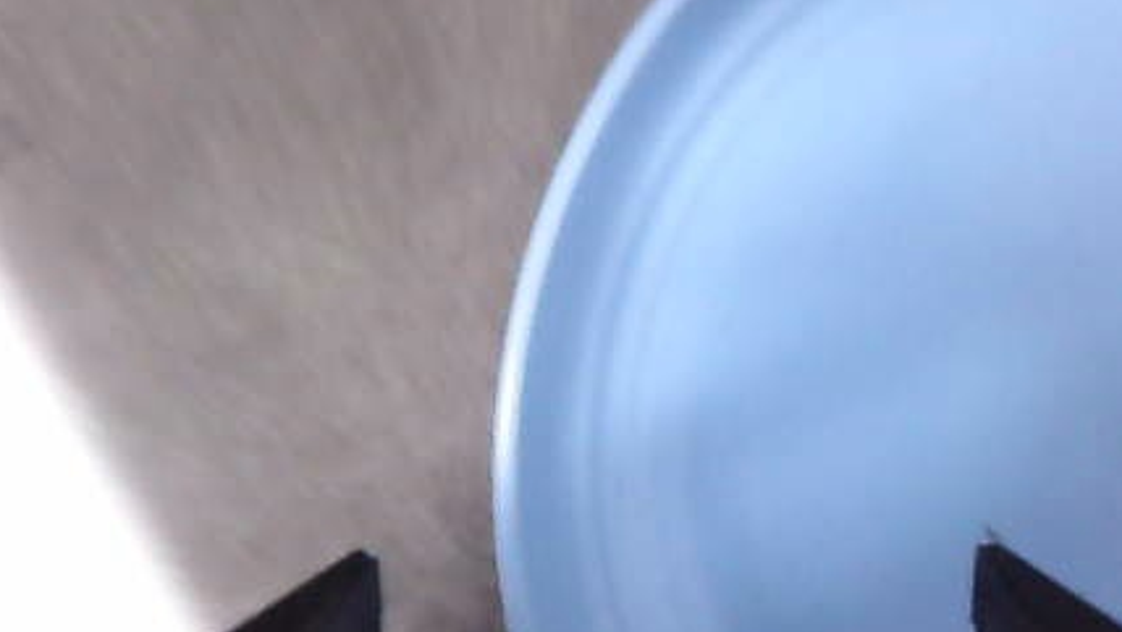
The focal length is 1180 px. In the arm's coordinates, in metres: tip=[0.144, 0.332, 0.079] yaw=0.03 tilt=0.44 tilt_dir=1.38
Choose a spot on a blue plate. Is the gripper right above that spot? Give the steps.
Blue plate: at (1031, 184)
Going straight down, the gripper lands at: (652, 537)
Offset right in the picture: about 0.056 m
Offset up in the picture: about 0.051 m
Picture right, in the arm's axes = (cos(yaw), sin(yaw)) = (cos(0.03), sin(0.03)) = (1.000, 0.030)
Picture up, in the arm's axes = (-sin(yaw), cos(yaw)) = (-0.030, 1.000)
Move = offset right * picture right + offset up * picture up = 0.056 * (1.000, 0.030) + 0.051 * (-0.030, 1.000) = (0.054, 0.053) m
Goal = tip + move = (0.144, 0.332) + (0.054, 0.053) = (0.198, 0.385) m
Length of the move = sqrt(0.054^2 + 0.053^2) = 0.076 m
Lined up (within 0.02 m)? 0.076 >= 0.02, so no
